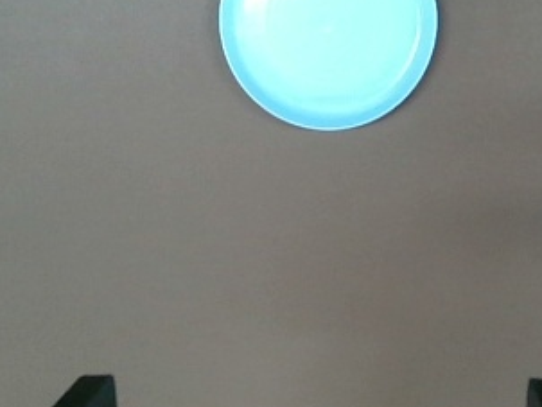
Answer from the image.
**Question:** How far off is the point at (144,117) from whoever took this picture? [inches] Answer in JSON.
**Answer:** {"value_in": 25.5}

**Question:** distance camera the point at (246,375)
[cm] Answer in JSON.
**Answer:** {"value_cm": 69.7}

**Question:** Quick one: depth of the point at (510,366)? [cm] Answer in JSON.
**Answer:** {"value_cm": 65.2}

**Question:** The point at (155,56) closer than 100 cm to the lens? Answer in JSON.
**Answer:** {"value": true}

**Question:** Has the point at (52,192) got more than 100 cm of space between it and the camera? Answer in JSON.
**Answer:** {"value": false}

